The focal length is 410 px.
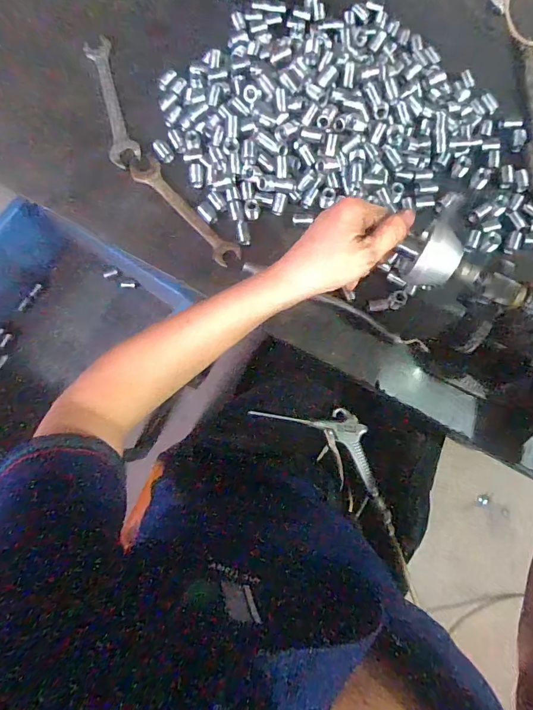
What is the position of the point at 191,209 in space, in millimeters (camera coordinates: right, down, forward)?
(-93, -180, 501)

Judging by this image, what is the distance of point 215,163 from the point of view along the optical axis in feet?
1.617

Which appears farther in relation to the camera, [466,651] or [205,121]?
[466,651]

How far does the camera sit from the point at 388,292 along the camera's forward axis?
48.8 cm

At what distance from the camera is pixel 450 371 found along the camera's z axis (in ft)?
1.595

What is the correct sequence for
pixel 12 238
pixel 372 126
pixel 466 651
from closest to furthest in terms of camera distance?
1. pixel 372 126
2. pixel 12 238
3. pixel 466 651

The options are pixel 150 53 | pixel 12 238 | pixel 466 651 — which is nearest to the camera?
pixel 150 53

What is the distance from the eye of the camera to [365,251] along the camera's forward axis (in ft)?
1.028

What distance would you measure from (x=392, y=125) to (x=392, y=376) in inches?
11.85

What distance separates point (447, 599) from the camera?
0.981 metres

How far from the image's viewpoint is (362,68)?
18.71 inches

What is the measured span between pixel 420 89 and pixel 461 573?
1044 mm

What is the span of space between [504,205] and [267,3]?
41.3 centimetres

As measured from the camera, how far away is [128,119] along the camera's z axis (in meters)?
0.526

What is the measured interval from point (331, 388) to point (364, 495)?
0.156 m

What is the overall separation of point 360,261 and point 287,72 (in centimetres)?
30.4

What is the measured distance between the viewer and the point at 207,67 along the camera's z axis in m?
0.517

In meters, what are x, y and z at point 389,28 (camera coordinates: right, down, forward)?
(0.165, -0.437, 0.546)

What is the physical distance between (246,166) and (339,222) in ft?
0.749

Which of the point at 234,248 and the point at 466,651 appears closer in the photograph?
the point at 234,248

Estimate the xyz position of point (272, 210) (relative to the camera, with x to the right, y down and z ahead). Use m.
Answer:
(0.007, -0.178, 0.502)

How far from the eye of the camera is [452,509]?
1.096 m

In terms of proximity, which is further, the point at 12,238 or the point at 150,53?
the point at 12,238
